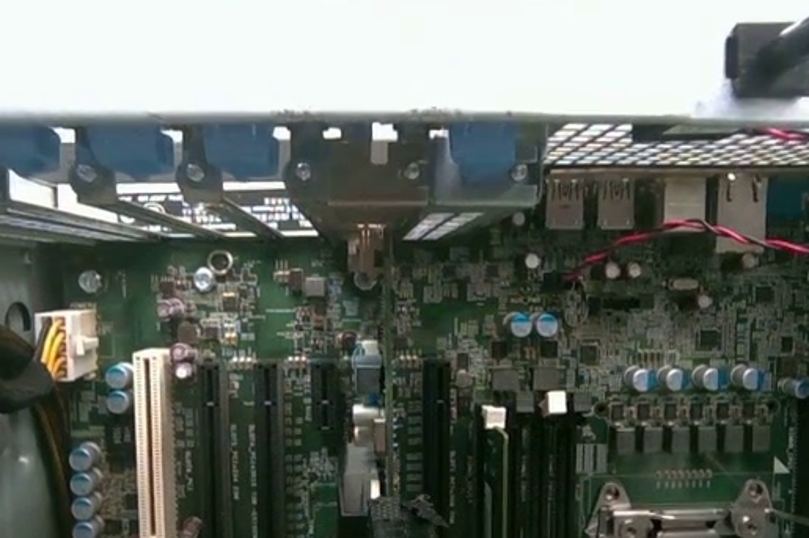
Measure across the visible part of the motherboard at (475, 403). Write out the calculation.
Actual size: about 27.3 cm
Edge pixels: (70, 390), (795, 415)
Apparent size = sqrt((795 - 70)^2 + (415 - 390)^2) = 725 px
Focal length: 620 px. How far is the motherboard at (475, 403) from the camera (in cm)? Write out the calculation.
Distance = focal length * actual size / apparent size = 620 * 27.3 / 725 = 23.3 cm
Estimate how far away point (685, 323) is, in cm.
23.1
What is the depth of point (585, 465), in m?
0.233
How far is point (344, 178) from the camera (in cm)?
11.4
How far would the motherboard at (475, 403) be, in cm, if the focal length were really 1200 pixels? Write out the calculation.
Distance = focal length * actual size / apparent size = 1200 * 27.3 / 725 = 45.2 cm
